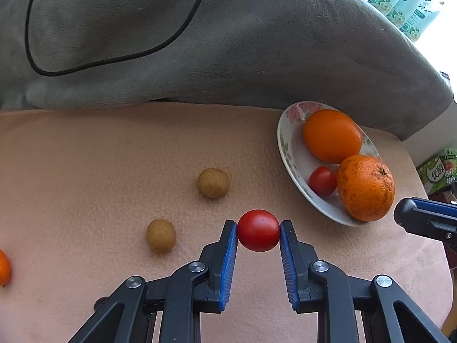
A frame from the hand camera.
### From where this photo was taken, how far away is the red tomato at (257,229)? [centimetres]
10.9 centimetres

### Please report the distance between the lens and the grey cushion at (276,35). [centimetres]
15.2 centimetres

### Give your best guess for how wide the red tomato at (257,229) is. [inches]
0.9 inches

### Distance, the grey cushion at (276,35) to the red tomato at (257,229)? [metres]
0.154 metres

